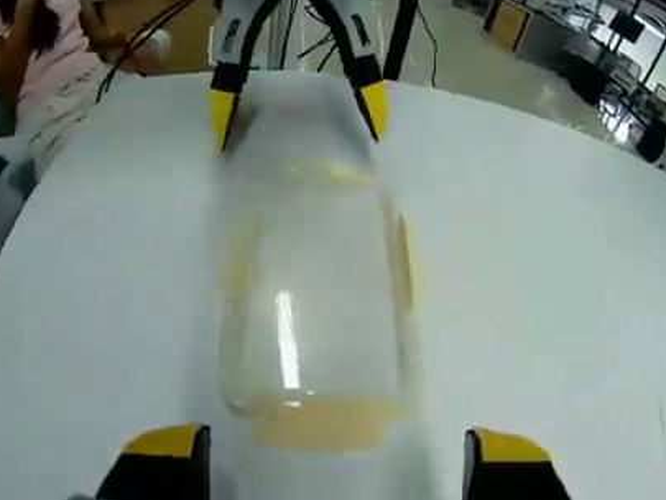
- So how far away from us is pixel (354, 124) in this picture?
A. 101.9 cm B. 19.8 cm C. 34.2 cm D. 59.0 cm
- C. 34.2 cm
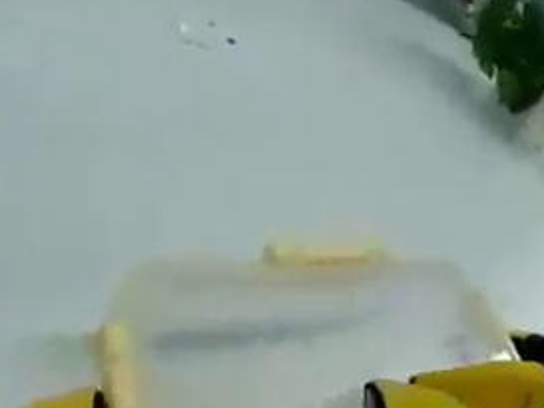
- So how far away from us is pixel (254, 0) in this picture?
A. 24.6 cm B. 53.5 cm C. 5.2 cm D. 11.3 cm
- B. 53.5 cm
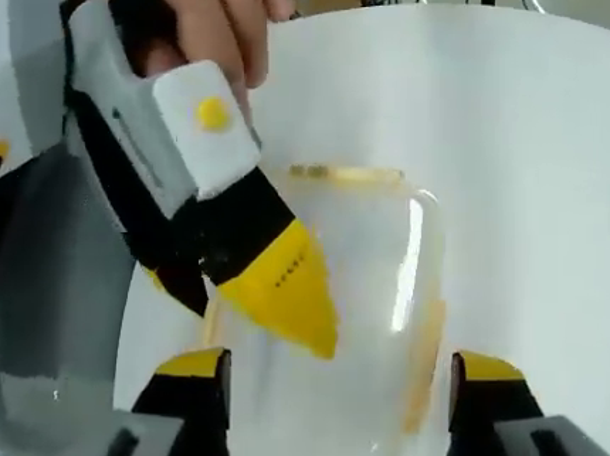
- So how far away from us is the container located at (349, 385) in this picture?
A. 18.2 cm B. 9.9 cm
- A. 18.2 cm
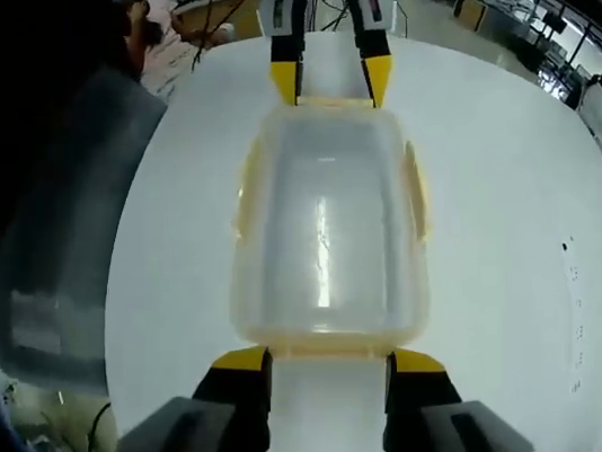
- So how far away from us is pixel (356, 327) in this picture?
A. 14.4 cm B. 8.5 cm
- A. 14.4 cm
